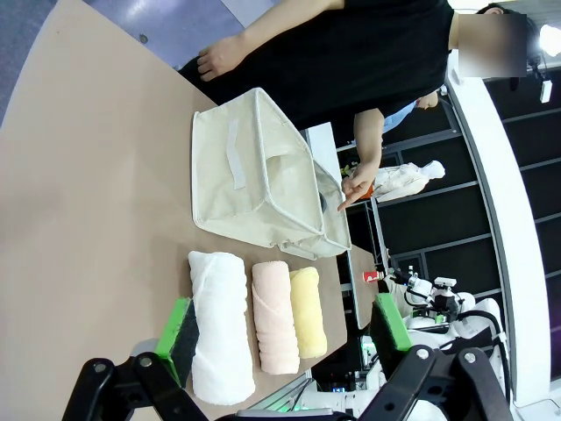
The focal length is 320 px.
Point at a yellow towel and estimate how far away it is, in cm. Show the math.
Location: (304, 280)
Edges: (302, 269), (313, 357)
Apparent size = √((313 − 302)² + (357 − 269)²) = 89 px
Actual size ≈ 20.6 cm
Distance = focal length × actual size / apparent size = 320 × 20.6 / 89 = 74.1 cm
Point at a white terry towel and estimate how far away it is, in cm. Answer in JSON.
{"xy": [223, 363], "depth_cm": 36.6}
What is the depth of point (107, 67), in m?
0.361
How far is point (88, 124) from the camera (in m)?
0.325
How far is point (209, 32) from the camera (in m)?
2.245
